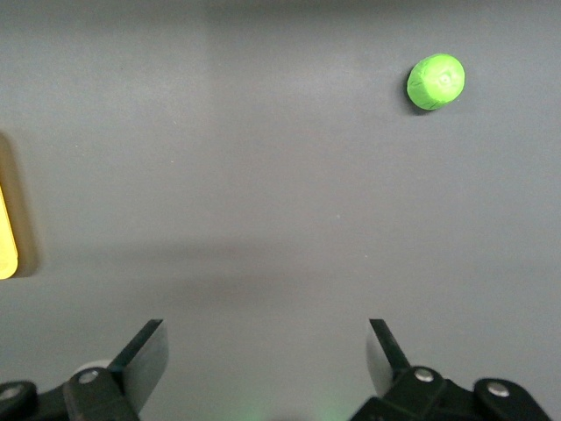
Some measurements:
Please identify which of point [466, 357] and point [124, 16] is nearest the camera. -> point [124, 16]
Please identify which of point [111, 367] and point [282, 255] is nearest the camera. -> point [111, 367]
Please identify which of point [529, 388] and point [202, 81] is nearest the camera. -> point [202, 81]
Please determine how far apart point [529, 388] and point [466, 357] are. Answer in inches. -> 5.3 in
Distance from point [282, 255] to point [124, 16] (inches)? -> 18.0 in
